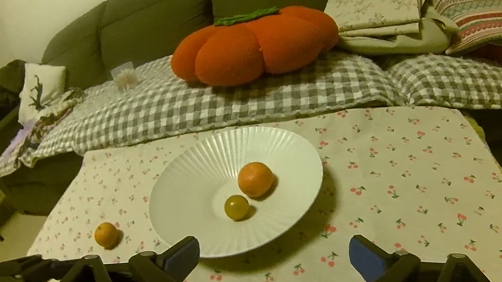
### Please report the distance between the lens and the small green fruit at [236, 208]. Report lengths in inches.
Estimated at 10.9 inches.

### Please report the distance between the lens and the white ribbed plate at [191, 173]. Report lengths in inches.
Estimated at 13.5 inches.

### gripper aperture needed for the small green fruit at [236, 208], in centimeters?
That'd be about 2.8 centimeters.

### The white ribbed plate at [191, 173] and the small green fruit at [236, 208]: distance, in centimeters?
roughly 10.4 centimeters

